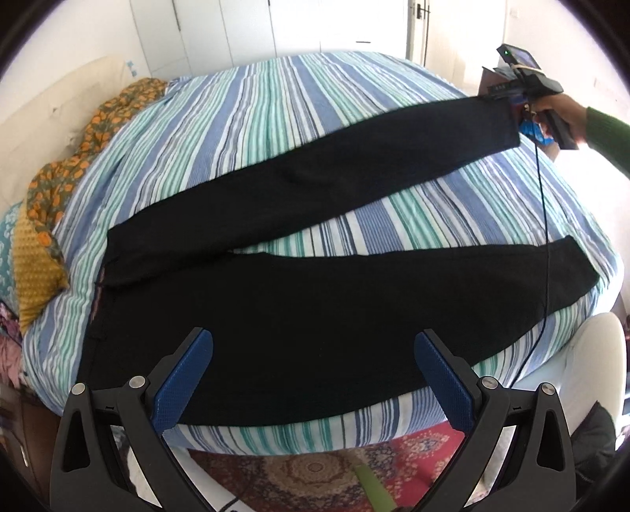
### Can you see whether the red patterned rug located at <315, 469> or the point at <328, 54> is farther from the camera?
the point at <328, 54>

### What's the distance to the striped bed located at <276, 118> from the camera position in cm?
approximately 56.5 cm

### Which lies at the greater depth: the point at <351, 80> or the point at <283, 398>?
the point at <351, 80>

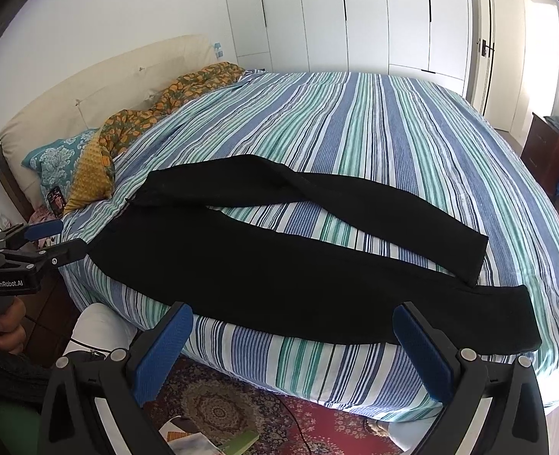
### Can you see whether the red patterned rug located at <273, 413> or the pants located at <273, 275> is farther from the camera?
the red patterned rug

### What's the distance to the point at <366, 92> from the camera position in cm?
approximately 96.8 cm

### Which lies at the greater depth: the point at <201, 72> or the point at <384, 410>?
the point at <201, 72>

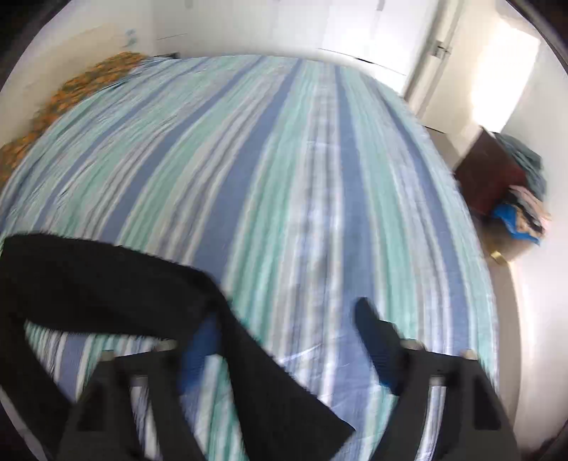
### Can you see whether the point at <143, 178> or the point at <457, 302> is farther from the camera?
the point at <143, 178>

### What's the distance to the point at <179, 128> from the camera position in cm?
approximately 45.6 cm

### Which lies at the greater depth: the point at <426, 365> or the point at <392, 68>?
the point at <392, 68>

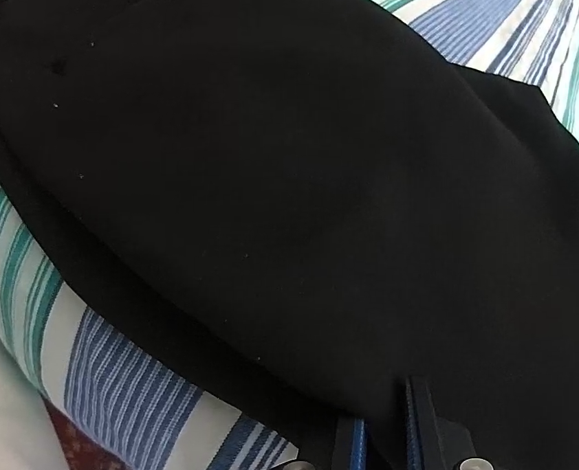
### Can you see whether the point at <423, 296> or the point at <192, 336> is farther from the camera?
the point at <423, 296>

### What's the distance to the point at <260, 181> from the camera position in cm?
approximately 13.5 cm

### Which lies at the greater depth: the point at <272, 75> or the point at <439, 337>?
the point at <272, 75>

